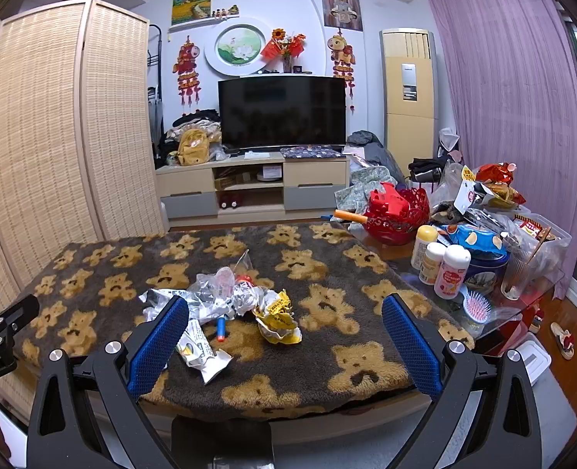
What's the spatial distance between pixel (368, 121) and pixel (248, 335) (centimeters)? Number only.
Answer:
224
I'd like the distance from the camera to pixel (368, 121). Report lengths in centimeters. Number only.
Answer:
201
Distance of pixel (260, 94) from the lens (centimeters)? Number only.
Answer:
172
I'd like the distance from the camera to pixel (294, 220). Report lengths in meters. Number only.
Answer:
1.80
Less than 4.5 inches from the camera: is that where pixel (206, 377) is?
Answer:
No
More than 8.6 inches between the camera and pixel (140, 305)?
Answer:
Yes
